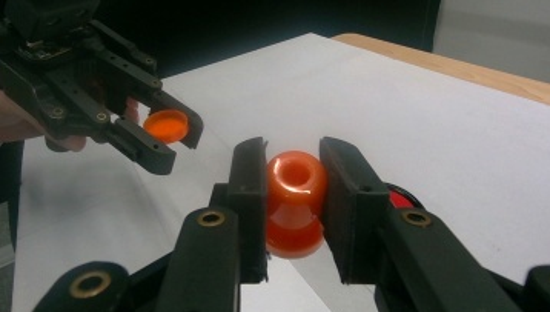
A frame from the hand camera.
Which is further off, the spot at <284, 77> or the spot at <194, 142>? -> The spot at <284, 77>.
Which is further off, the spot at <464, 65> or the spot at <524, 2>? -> The spot at <524, 2>.
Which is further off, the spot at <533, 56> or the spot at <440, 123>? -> The spot at <533, 56>.
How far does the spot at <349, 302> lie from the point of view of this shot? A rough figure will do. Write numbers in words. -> Twenty centimetres.
